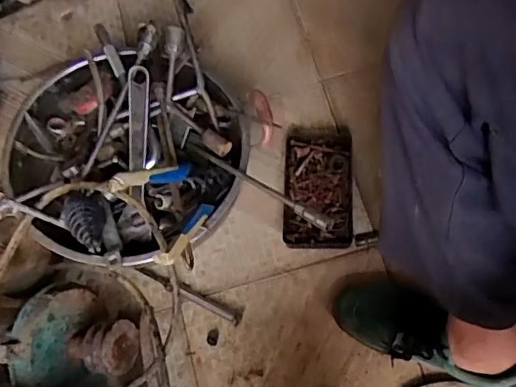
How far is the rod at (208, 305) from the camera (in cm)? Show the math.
Endpoints: (179, 291), (241, 319)
Physical size ≈ 9.9 cm
Size in pixels = sqrt((241 - 179)^2 + (319 - 291)^2) = 68 px
Focal length ≈ 510 px
Distance = focal length * physical size / size in pixels = 510 * 9.9 / 68 = 74.2 cm
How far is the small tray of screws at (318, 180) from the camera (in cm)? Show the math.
Endpoints: (318, 128), (318, 249)
Physical size ≈ 18.6 cm
Size in pixels = 249 - 128 = 121 px
Distance = focal length * physical size / size in pixels = 510 * 18.6 / 121 = 78.4 cm
